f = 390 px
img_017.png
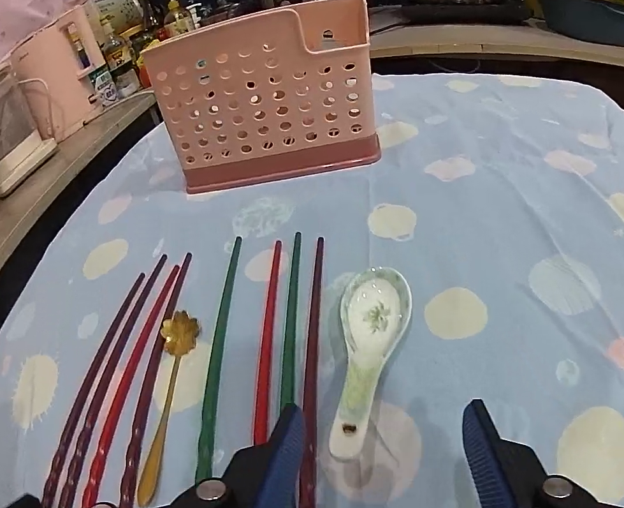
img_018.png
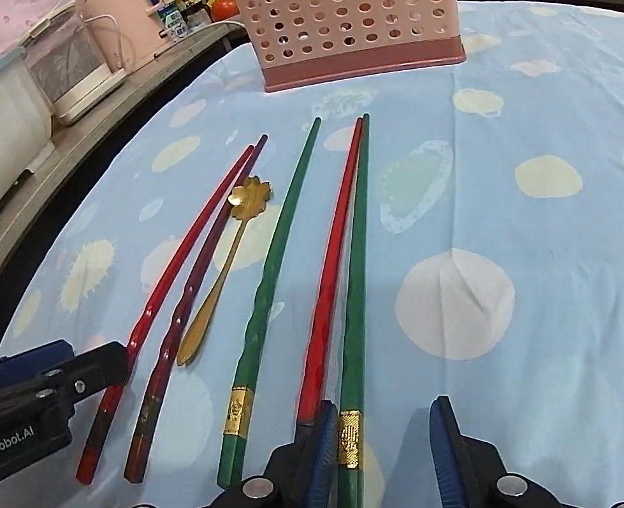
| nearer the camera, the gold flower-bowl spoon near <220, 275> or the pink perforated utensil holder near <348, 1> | the gold flower-bowl spoon |
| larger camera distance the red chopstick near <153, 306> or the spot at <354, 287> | the red chopstick near <153, 306> |
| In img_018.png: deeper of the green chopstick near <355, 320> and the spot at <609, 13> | the spot at <609, 13> |
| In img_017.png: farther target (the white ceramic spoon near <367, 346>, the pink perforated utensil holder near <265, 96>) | the pink perforated utensil holder |
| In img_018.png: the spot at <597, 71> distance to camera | 22.7 centimetres |
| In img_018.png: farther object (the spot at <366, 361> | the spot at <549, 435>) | the spot at <366, 361> |
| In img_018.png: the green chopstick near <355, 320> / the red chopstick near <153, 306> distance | 11.9 centimetres |
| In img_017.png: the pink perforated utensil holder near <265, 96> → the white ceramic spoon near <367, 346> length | 21.4 centimetres |
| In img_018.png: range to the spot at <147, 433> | 15.1 centimetres |
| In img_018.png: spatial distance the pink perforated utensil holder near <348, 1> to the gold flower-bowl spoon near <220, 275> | 23.9 centimetres |
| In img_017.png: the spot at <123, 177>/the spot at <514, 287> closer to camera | the spot at <514, 287> |
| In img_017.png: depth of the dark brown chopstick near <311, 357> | 20.0 centimetres |
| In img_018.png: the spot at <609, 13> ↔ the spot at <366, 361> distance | 54.6 centimetres |
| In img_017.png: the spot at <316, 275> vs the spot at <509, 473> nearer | the spot at <509, 473> |
